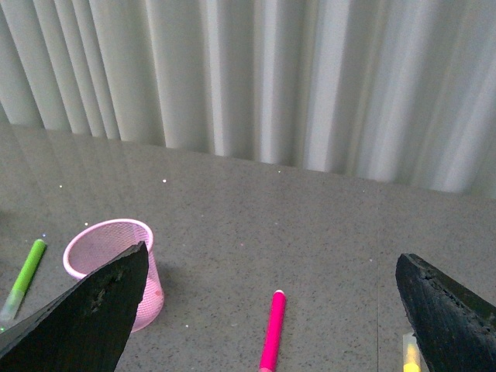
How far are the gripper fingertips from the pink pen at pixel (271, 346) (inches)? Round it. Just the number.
10
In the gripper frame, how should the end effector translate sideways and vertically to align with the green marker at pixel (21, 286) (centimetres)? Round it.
left by 30, down by 24
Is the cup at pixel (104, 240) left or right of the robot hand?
left
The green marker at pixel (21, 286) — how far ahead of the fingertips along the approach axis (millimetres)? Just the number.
202
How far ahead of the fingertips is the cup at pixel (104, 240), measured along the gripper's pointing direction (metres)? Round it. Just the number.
0.21
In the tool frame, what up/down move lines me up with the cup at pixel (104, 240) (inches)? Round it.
down by 6
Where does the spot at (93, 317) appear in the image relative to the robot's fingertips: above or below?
below
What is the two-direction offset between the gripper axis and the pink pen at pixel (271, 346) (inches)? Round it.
right by 1, down by 9
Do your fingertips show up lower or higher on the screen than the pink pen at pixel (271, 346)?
higher
